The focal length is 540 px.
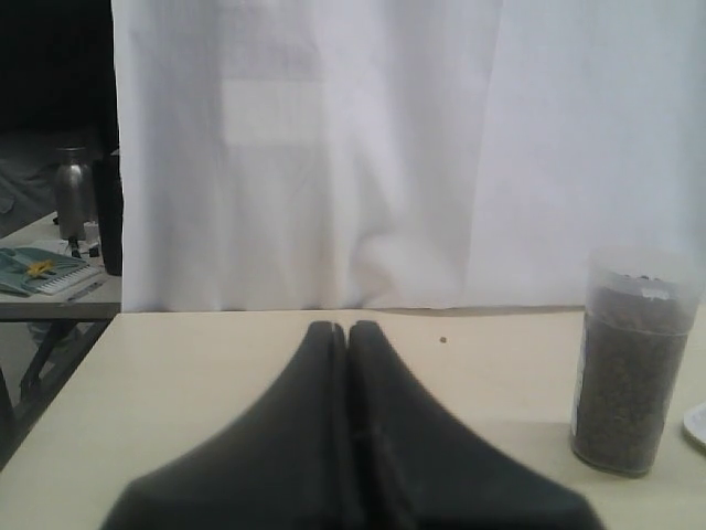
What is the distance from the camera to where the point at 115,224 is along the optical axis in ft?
2.87

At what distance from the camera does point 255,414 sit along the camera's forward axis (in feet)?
0.25

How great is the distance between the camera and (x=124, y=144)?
658 mm

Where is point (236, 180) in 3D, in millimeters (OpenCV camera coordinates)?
(-143, -75, 681)

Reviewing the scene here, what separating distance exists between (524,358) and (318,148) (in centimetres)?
34.6

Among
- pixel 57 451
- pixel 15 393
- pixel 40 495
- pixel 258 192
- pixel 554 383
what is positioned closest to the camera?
pixel 40 495

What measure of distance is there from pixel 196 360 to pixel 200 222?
0.18m

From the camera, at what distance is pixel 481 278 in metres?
0.72

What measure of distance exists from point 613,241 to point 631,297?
0.36m

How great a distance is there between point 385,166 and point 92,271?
1.771 ft

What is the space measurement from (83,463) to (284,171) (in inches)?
14.83

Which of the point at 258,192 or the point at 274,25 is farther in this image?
the point at 258,192

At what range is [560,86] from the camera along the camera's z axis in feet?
2.15

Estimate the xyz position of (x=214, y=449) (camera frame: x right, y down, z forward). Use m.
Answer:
(-0.016, 0.025, 0.066)

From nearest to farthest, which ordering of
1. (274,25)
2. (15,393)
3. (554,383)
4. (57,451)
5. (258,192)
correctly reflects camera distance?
(57,451) < (554,383) < (274,25) < (258,192) < (15,393)

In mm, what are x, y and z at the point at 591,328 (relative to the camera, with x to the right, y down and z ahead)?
(188, 69, 428)

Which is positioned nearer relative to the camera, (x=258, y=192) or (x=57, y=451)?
(x=57, y=451)

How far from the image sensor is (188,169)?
0.68 m

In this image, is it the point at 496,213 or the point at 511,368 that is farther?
the point at 496,213

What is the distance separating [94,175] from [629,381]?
0.78 metres

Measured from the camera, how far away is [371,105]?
0.66 metres

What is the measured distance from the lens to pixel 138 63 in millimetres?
635

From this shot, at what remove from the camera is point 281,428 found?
7.2cm
